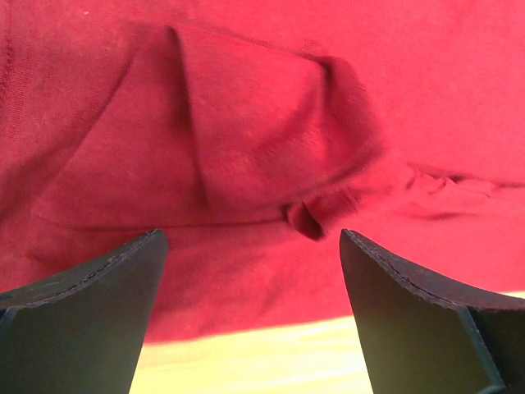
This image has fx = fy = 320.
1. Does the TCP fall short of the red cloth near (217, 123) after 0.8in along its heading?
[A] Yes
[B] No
[A] Yes
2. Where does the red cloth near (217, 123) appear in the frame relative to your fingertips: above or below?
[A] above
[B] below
[A] above
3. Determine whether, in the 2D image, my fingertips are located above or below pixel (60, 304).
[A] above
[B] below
[A] above
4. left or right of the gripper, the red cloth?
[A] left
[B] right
[A] left
